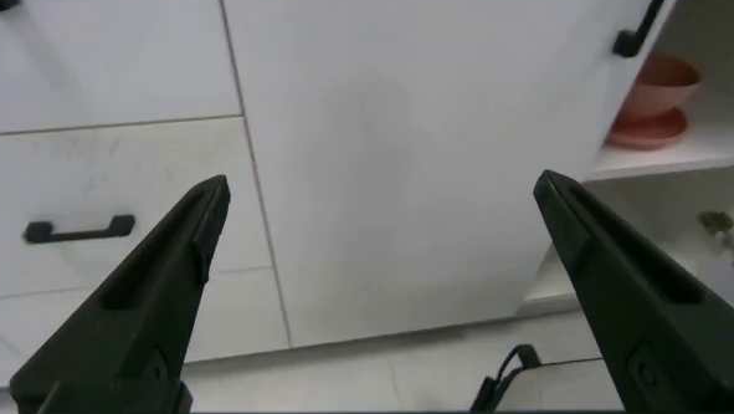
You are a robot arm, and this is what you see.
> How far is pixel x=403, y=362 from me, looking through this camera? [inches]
28.6
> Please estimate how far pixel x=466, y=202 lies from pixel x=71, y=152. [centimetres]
40.3
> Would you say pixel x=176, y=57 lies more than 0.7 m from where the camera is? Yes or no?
no
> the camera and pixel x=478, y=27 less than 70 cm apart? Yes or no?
yes
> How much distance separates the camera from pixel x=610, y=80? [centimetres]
40.4
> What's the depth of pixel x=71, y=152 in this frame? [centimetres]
35.4
